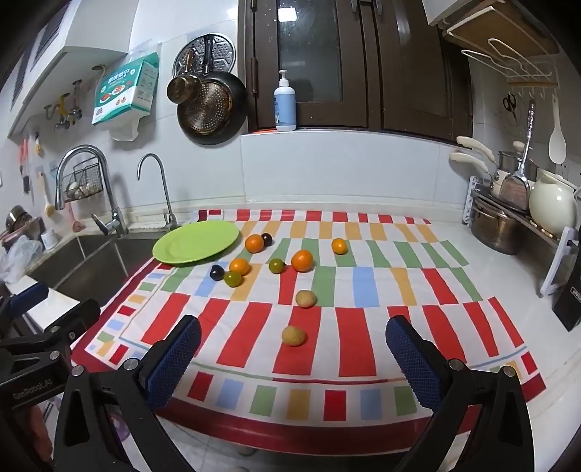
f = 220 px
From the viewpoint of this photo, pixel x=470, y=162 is 0.464 m away.
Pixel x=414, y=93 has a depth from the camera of 0.497 m.
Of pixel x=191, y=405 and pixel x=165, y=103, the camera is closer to pixel x=191, y=405.
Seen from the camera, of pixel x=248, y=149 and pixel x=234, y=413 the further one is pixel x=248, y=149.
